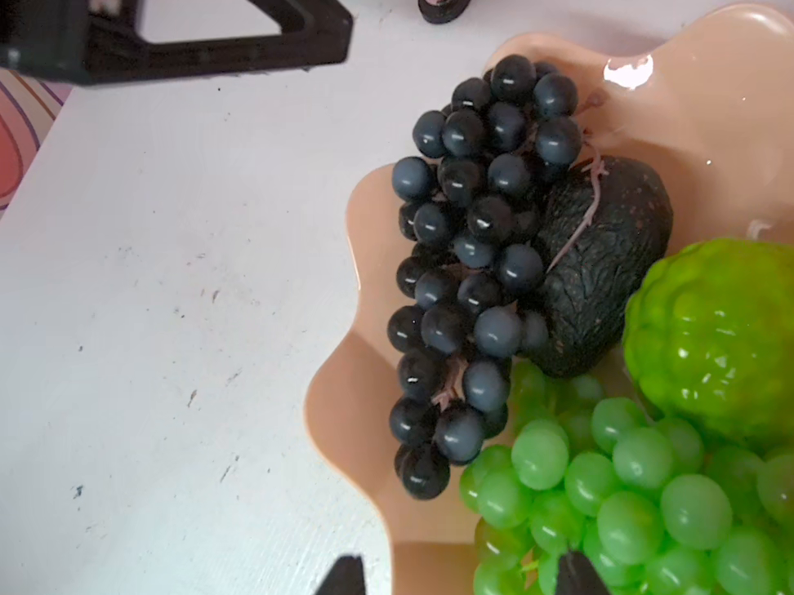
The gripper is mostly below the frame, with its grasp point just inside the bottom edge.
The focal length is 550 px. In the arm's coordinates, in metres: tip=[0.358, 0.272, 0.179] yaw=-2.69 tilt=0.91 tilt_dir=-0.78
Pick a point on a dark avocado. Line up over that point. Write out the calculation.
Dark avocado: pixel (591, 284)
Going straight down, the gripper lands at: (570, 544)
Error right in the image: about 0.011 m
Error up in the image: about 0.086 m
Image right, in the arm's axes = (cos(yaw), sin(yaw)) = (cos(-2.69), sin(-2.69)) = (-0.900, -0.436)
Image up, in the arm's axes = (-sin(yaw), cos(yaw)) = (0.436, -0.900)
Move = error right * image right + error up * image up = 0.011 * (-0.900, -0.436) + 0.086 * (0.436, -0.900) = (0.028, -0.082) m
Goal = tip + move = (0.358, 0.272) + (0.028, -0.082) = (0.386, 0.190) m
Distance to move = sqrt(0.028^2 + (-0.082)^2) = 0.087 m
Lined up to begin with (within 0.02 m)? 0.087 >= 0.02, so no
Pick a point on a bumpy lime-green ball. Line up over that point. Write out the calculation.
Bumpy lime-green ball: pixel (738, 308)
Going straight down, the gripper lands at: (570, 544)
Error right in the image: about 0.058 m
Error up in the image: about 0.063 m
Image right, in the arm's axes = (cos(yaw), sin(yaw)) = (cos(-2.69), sin(-2.69)) = (-0.900, -0.436)
Image up, in the arm's axes = (-sin(yaw), cos(yaw)) = (0.436, -0.900)
Move = error right * image right + error up * image up = 0.058 * (-0.900, -0.436) + 0.063 * (0.436, -0.900) = (-0.025, -0.082) m
Goal = tip + move = (0.358, 0.272) + (-0.025, -0.082) = (0.333, 0.190) m
Distance to move = sqrt((-0.025)^2 + (-0.082)^2) = 0.086 m
Lined up to begin with (within 0.02 m)? 0.086 >= 0.02, so no
